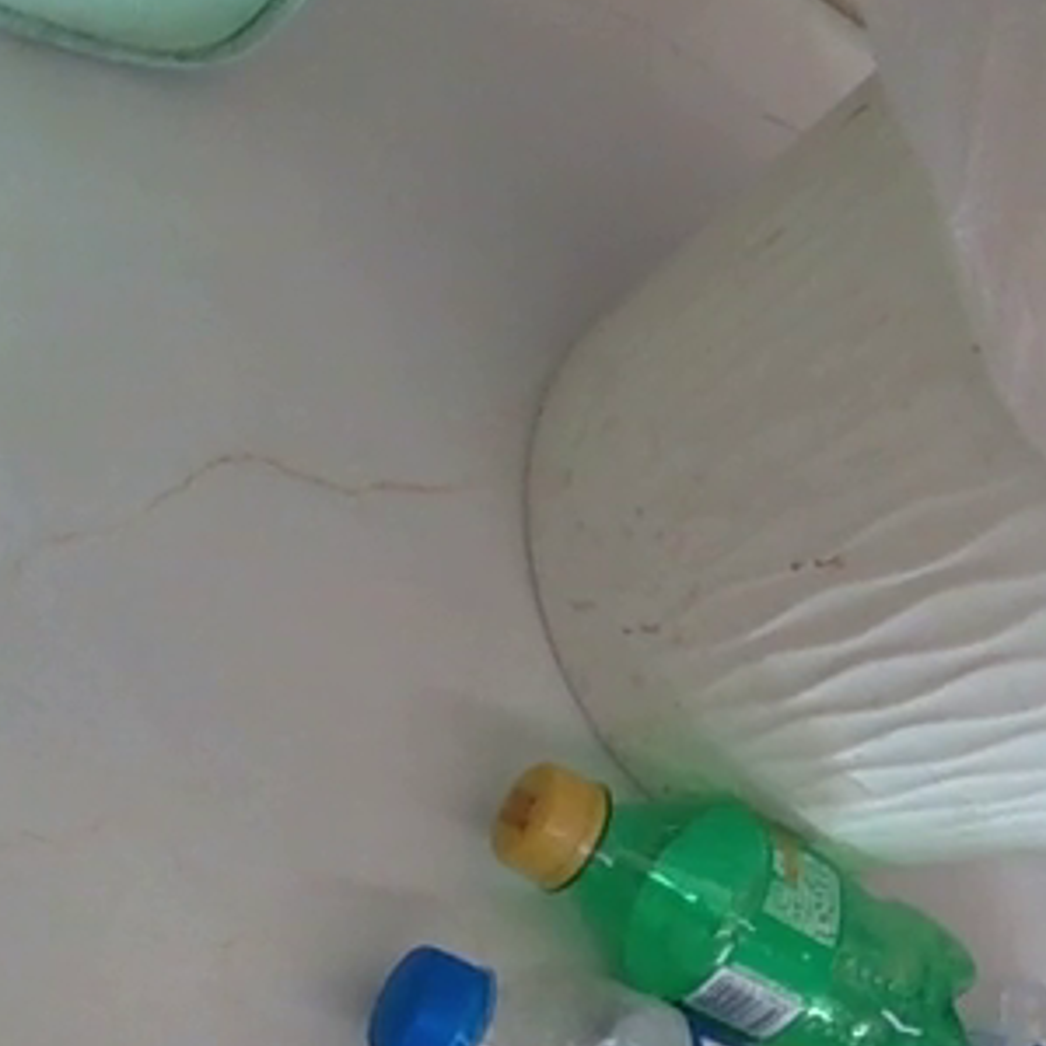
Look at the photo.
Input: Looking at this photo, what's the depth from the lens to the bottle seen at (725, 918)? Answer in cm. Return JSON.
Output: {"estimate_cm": 37.0}
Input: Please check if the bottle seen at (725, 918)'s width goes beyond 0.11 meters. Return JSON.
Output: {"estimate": false}
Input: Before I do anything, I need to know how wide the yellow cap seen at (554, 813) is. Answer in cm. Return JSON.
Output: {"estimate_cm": 2.7}
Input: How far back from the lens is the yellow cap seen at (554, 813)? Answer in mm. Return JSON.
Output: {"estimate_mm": 358}
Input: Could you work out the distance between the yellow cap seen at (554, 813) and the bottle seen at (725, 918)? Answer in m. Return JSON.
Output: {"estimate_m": 0.055}
